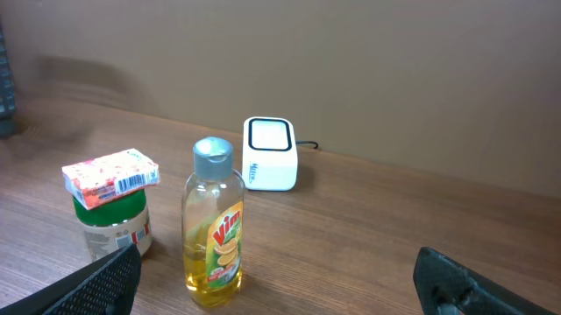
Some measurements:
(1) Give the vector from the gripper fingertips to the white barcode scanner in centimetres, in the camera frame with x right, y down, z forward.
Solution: (-1.3, -1.5, 36.0)
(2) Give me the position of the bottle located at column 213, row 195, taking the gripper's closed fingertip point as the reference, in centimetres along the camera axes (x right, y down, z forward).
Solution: (-5.1, -0.4, 13.4)
